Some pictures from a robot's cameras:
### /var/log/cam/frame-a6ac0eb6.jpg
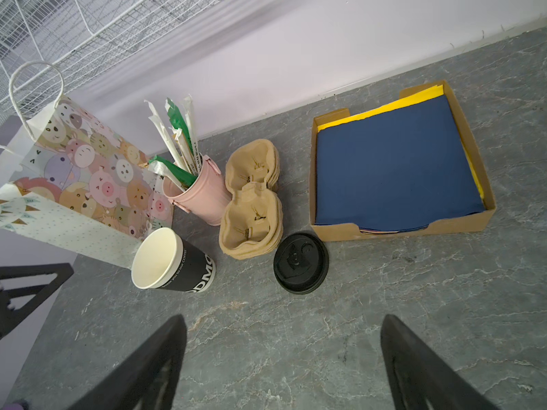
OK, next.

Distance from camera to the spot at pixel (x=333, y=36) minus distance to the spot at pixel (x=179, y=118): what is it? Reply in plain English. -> The extra depth of the spot at pixel (x=333, y=36) over the spot at pixel (x=179, y=118) is 4.5 inches.
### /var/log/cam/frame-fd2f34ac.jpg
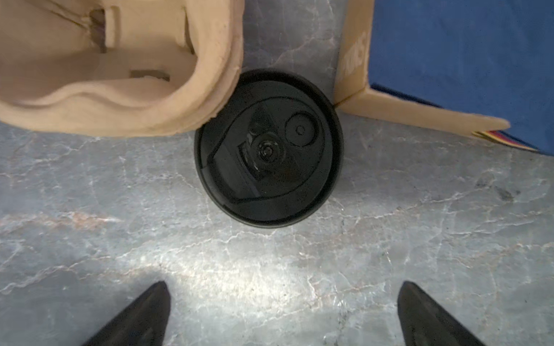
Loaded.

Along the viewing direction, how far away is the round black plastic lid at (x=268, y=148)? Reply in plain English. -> Seen from the camera, the round black plastic lid at (x=268, y=148) lies at a depth of 5.2 inches.
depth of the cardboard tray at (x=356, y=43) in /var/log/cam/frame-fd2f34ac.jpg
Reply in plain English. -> The camera's distance to the cardboard tray at (x=356, y=43) in /var/log/cam/frame-fd2f34ac.jpg comes out to 4.0 inches.
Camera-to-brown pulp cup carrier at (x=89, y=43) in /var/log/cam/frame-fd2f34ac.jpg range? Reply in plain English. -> From the lens, the brown pulp cup carrier at (x=89, y=43) in /var/log/cam/frame-fd2f34ac.jpg is about 4.8 inches away.
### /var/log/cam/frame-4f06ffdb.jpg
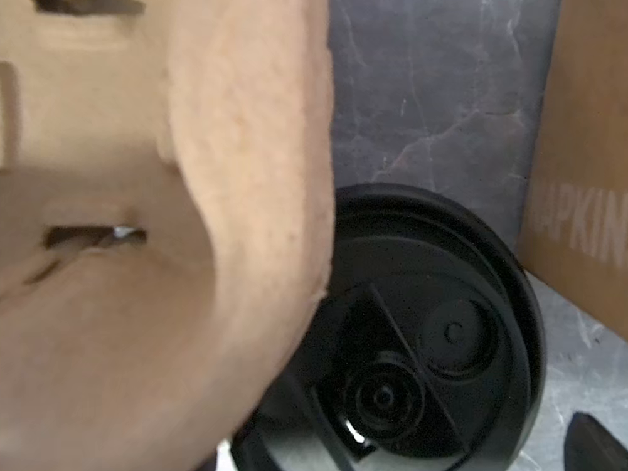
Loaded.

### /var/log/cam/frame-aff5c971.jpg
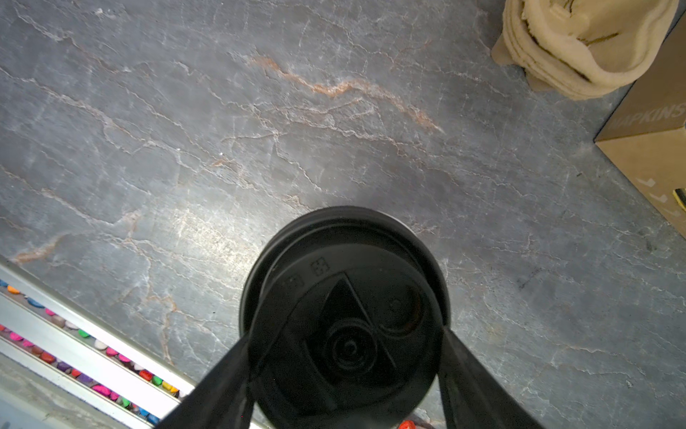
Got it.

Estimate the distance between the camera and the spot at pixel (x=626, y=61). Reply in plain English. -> From the viewpoint of this photo, the spot at pixel (x=626, y=61) is 6.6 inches away.
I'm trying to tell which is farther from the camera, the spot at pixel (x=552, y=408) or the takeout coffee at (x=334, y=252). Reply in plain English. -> Between the spot at pixel (x=552, y=408) and the takeout coffee at (x=334, y=252), the more distant from the lens is the spot at pixel (x=552, y=408).
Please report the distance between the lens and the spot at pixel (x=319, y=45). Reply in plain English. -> The depth of the spot at pixel (x=319, y=45) is 8.0 inches.
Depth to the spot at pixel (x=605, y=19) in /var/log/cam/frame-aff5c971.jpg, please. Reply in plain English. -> The scene depth at the spot at pixel (x=605, y=19) in /var/log/cam/frame-aff5c971.jpg is 7.4 inches.
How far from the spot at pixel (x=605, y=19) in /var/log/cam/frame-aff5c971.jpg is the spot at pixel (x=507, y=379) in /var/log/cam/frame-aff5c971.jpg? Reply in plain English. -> The real-world distance between the spot at pixel (x=507, y=379) in /var/log/cam/frame-aff5c971.jpg and the spot at pixel (x=605, y=19) in /var/log/cam/frame-aff5c971.jpg is approximately 12.1 inches.
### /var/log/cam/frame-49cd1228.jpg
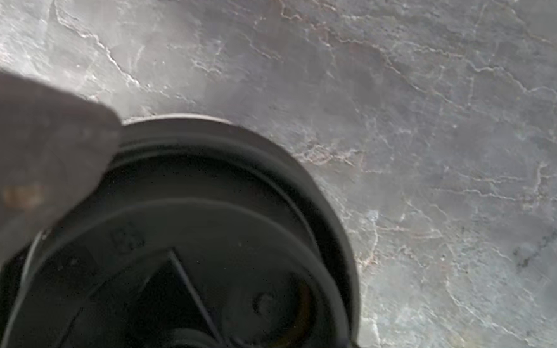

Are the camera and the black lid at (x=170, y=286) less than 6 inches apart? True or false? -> True
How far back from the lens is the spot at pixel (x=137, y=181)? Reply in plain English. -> Measured from the camera, the spot at pixel (x=137, y=181) is 3.2 inches away.
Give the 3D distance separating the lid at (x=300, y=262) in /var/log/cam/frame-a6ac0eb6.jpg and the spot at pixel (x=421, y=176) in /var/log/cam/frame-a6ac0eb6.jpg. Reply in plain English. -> The 3D distance between the lid at (x=300, y=262) in /var/log/cam/frame-a6ac0eb6.jpg and the spot at pixel (x=421, y=176) in /var/log/cam/frame-a6ac0eb6.jpg comes to 7.9 inches.
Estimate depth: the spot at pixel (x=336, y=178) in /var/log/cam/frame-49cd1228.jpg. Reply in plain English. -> Looking through the camera, the spot at pixel (x=336, y=178) in /var/log/cam/frame-49cd1228.jpg is about 8.9 inches away.
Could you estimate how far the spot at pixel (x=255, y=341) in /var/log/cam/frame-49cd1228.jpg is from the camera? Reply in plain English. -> The spot at pixel (x=255, y=341) in /var/log/cam/frame-49cd1228.jpg appears at a camera distance of 3.7 inches.
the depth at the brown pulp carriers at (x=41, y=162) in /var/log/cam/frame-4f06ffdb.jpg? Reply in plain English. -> The estimated depth of the brown pulp carriers at (x=41, y=162) in /var/log/cam/frame-4f06ffdb.jpg from the camera is 4.0 inches.
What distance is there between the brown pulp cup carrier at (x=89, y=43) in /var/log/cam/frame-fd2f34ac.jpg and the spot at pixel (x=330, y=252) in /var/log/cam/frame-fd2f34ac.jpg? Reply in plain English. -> From the brown pulp cup carrier at (x=89, y=43) in /var/log/cam/frame-fd2f34ac.jpg to the spot at pixel (x=330, y=252) in /var/log/cam/frame-fd2f34ac.jpg it is 6.8 inches.
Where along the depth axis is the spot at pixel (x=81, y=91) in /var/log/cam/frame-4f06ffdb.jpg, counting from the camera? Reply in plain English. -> The spot at pixel (x=81, y=91) in /var/log/cam/frame-4f06ffdb.jpg is at a depth of 3.9 inches.
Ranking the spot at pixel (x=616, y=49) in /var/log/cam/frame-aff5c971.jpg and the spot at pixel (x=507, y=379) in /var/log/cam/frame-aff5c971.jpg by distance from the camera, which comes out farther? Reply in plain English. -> Of the spot at pixel (x=616, y=49) in /var/log/cam/frame-aff5c971.jpg and the spot at pixel (x=507, y=379) in /var/log/cam/frame-aff5c971.jpg, the one farther from the camera is the spot at pixel (x=507, y=379) in /var/log/cam/frame-aff5c971.jpg.
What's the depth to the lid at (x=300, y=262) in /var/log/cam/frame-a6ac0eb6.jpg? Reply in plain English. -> The distance between the lens and the lid at (x=300, y=262) in /var/log/cam/frame-a6ac0eb6.jpg is 13.6 inches.
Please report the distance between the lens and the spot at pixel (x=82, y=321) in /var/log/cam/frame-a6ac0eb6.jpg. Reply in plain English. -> In camera coordinates, the spot at pixel (x=82, y=321) in /var/log/cam/frame-a6ac0eb6.jpg has a depth of 21.5 inches.
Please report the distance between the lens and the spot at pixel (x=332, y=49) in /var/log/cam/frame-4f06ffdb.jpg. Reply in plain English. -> The distance between the lens and the spot at pixel (x=332, y=49) in /var/log/cam/frame-4f06ffdb.jpg is 4.3 inches.
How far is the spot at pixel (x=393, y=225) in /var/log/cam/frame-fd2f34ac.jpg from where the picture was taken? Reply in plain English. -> From the lens, the spot at pixel (x=393, y=225) in /var/log/cam/frame-fd2f34ac.jpg is about 6.1 inches away.
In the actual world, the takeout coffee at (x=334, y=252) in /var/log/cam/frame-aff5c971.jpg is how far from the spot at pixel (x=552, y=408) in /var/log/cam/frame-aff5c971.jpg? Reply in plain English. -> The direct distance between the takeout coffee at (x=334, y=252) in /var/log/cam/frame-aff5c971.jpg and the spot at pixel (x=552, y=408) in /var/log/cam/frame-aff5c971.jpg works out to 12.9 inches.
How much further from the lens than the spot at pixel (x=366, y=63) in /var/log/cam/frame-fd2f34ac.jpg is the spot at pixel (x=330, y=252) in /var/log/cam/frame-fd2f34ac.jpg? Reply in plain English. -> The front-to-back separation from the spot at pixel (x=366, y=63) in /var/log/cam/frame-fd2f34ac.jpg back to the spot at pixel (x=330, y=252) in /var/log/cam/frame-fd2f34ac.jpg is 2.8 inches.
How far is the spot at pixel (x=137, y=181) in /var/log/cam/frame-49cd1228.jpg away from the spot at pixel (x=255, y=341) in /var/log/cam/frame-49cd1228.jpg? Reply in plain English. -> The distance separating the spot at pixel (x=137, y=181) in /var/log/cam/frame-49cd1228.jpg and the spot at pixel (x=255, y=341) in /var/log/cam/frame-49cd1228.jpg is roughly 1.5 inches.
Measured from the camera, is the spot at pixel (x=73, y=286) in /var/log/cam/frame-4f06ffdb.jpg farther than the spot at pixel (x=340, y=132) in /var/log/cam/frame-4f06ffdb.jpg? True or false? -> False
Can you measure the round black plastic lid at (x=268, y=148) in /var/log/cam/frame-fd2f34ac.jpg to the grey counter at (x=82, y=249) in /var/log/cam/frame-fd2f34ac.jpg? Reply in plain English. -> The straight-line distance between the round black plastic lid at (x=268, y=148) in /var/log/cam/frame-fd2f34ac.jpg and the grey counter at (x=82, y=249) in /var/log/cam/frame-fd2f34ac.jpg is 5.4 inches.
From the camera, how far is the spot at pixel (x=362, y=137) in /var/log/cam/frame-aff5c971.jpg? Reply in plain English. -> From where the picture was taken, the spot at pixel (x=362, y=137) in /var/log/cam/frame-aff5c971.jpg is about 8.3 inches away.
